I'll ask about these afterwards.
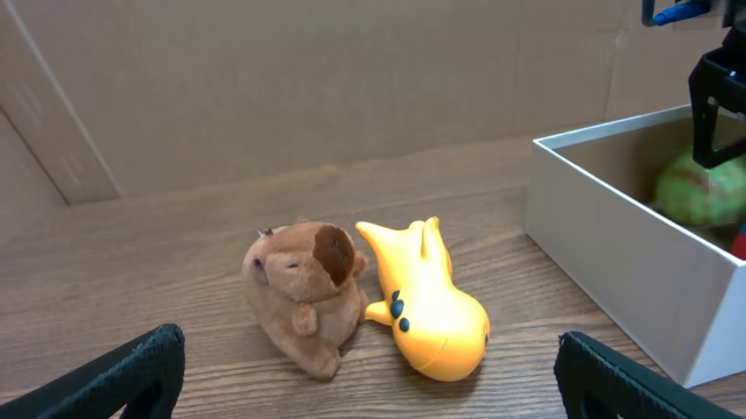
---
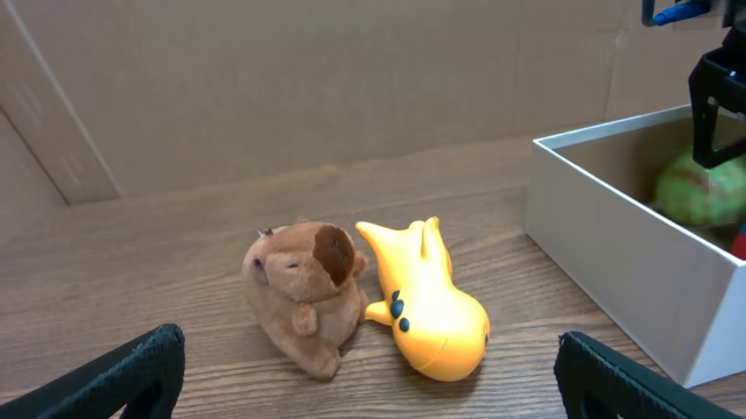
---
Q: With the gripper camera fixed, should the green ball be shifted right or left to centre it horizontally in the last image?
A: left
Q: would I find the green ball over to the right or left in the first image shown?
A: right
